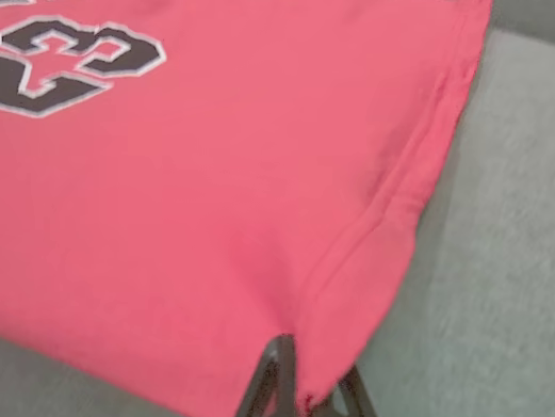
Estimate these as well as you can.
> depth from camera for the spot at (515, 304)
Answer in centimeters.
18.8 centimeters
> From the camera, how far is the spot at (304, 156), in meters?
0.215 meters
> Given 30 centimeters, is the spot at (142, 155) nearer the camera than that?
yes
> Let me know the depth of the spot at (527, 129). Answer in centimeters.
24.5 centimeters
